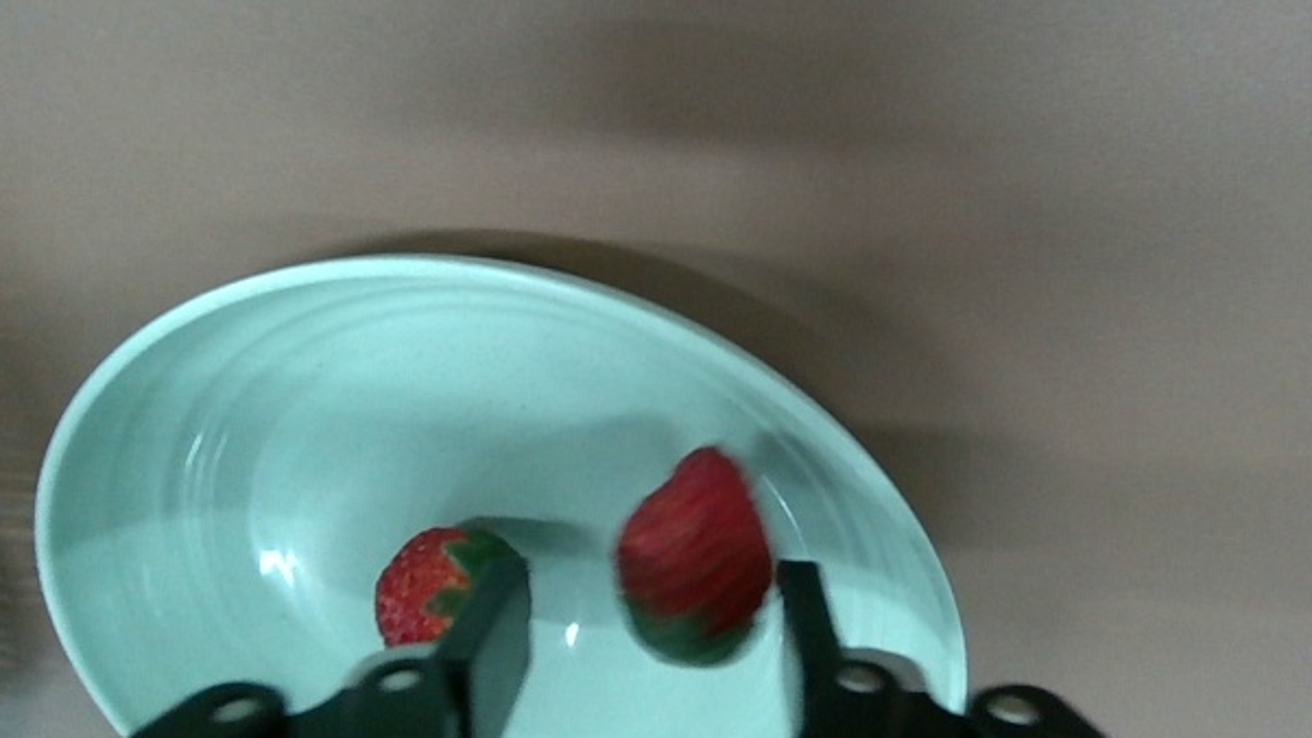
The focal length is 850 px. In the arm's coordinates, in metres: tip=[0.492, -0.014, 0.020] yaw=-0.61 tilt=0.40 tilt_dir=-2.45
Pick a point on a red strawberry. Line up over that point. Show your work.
Red strawberry: pixel (424, 586)
Going straight down, the gripper lands at: (674, 497)
Gap right in the image ~ -0.051 m
Gap up in the image ~ -0.007 m
Image right, in the arm's axes = (cos(yaw), sin(yaw)) = (cos(-0.61), sin(-0.61)) = (0.820, -0.573)
Image up, in the arm's axes = (-sin(yaw), cos(yaw)) = (0.573, 0.820)
Move = gap right * image right + gap up * image up = -0.051 * (0.820, -0.573) + (-0.007) * (0.573, 0.820) = (-0.046, 0.023) m
Goal = tip + move = (0.492, -0.014) + (-0.046, 0.023) = (0.446, 0.009) m
Length of the move = sqrt((-0.046)**2 + 0.023**2) = 0.051 m
Lined up already (within 0.02 m)? 0.051 >= 0.02, so no
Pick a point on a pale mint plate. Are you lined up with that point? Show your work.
Pale mint plate: pixel (308, 415)
Going straight down, the gripper lands at: (674, 497)
Gap right in the image ~ -0.080 m
Gap up in the image ~ 0.022 m
Image right, in the arm's axes = (cos(yaw), sin(yaw)) = (cos(-0.61), sin(-0.61)) = (0.820, -0.573)
Image up, in the arm's axes = (-sin(yaw), cos(yaw)) = (0.573, 0.820)
Move = gap right * image right + gap up * image up = -0.080 * (0.820, -0.573) + 0.022 * (0.573, 0.820) = (-0.053, 0.064) m
Goal = tip + move = (0.492, -0.014) + (-0.053, 0.064) = (0.439, 0.050) m
Length of the move = sqrt((-0.053)**2 + 0.064**2) = 0.083 m
Lined up (within 0.02 m)? 0.083 >= 0.02, so no
